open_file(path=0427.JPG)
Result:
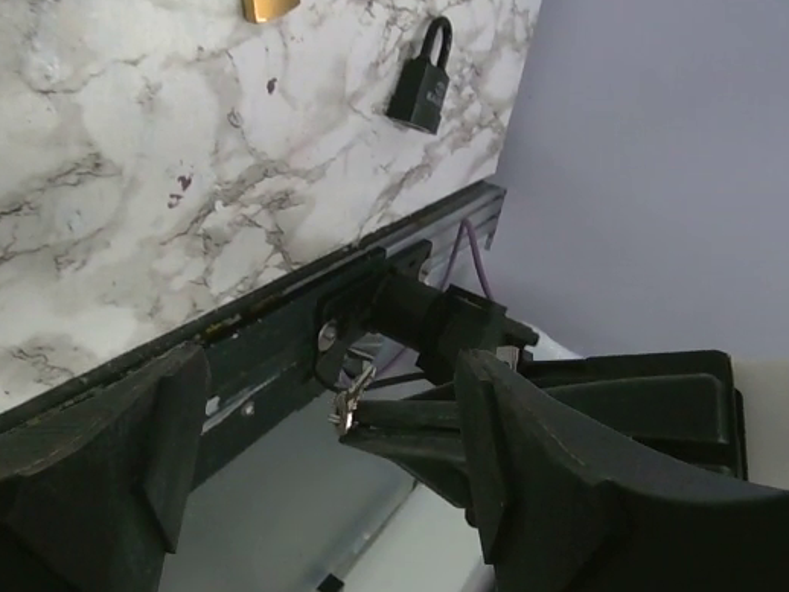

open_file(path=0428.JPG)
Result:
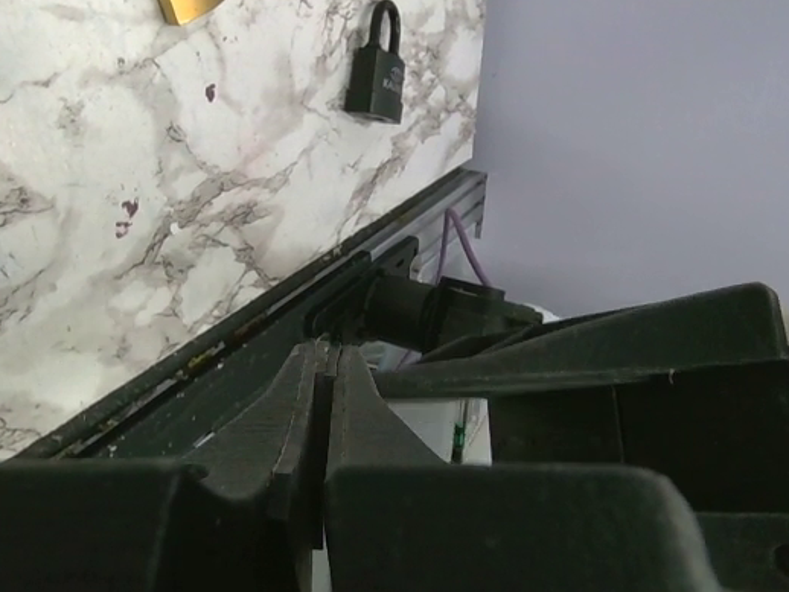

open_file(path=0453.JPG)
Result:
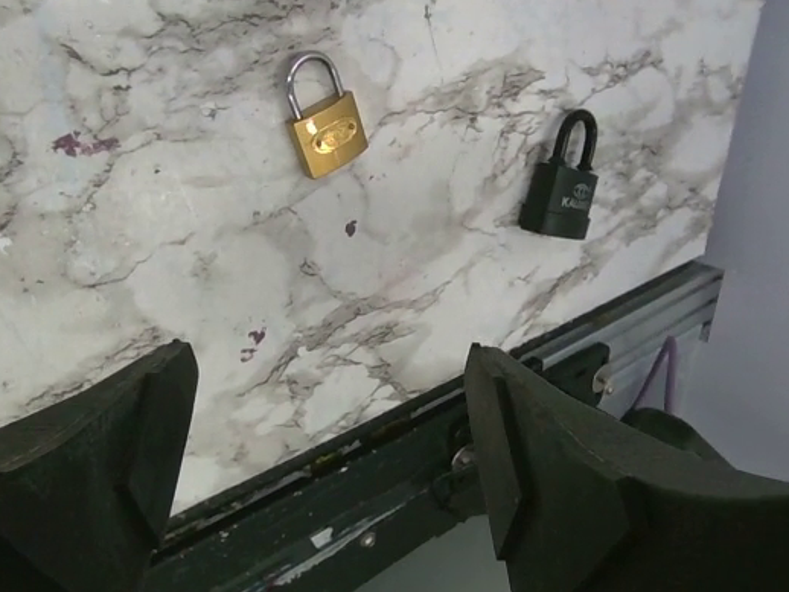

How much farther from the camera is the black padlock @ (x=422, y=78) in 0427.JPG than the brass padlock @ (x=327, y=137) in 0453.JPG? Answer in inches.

6.5 inches

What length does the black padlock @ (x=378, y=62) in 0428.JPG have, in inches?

~3.7 inches

